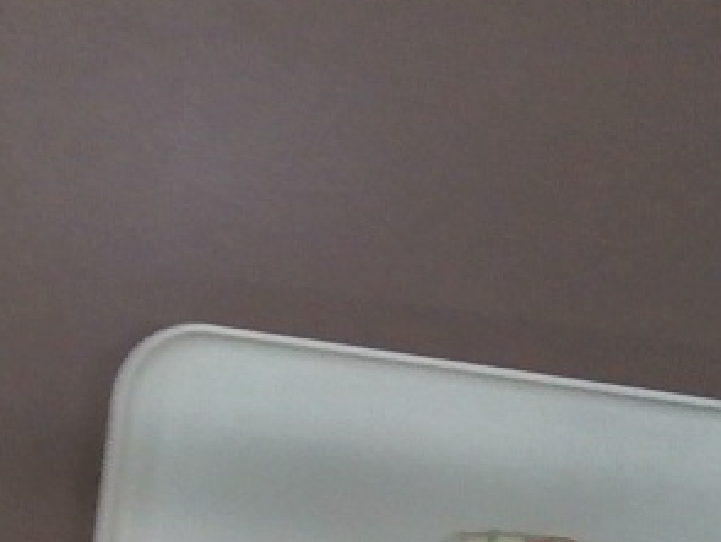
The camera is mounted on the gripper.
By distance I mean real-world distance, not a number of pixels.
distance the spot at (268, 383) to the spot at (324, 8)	14.8 centimeters
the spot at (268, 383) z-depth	38.3 centimeters
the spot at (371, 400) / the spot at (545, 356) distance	7.1 centimeters
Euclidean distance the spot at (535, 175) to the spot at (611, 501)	13.4 centimeters
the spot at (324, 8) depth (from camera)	38.9 centimeters
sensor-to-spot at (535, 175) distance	39.6 centimeters
